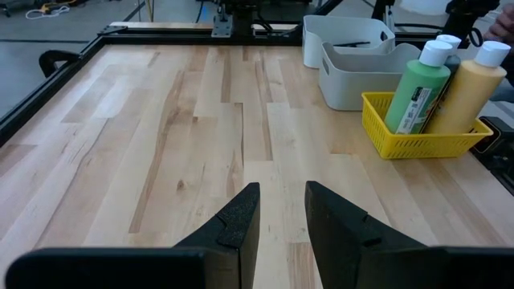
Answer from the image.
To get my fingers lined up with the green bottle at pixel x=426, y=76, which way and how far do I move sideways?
right 186 millimetres
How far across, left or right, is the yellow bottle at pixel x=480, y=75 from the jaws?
right 256 millimetres
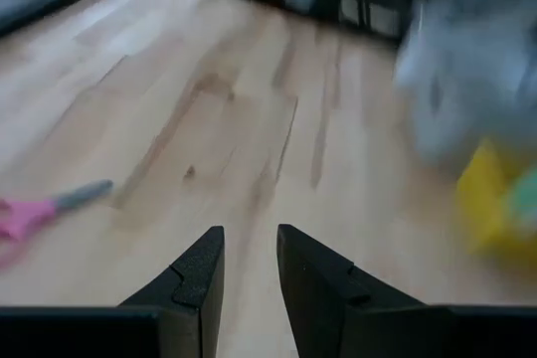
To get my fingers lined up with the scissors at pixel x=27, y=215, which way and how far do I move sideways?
left 158 millimetres
